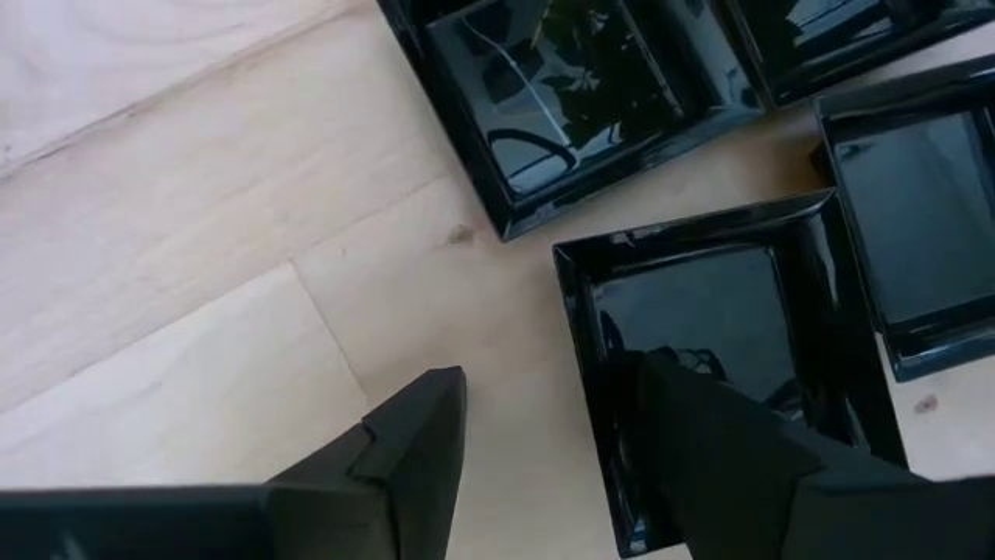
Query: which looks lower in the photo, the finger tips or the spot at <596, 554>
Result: the spot at <596, 554>
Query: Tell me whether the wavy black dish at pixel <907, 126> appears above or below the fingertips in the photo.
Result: above
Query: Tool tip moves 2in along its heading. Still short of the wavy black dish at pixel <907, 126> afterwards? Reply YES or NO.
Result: NO
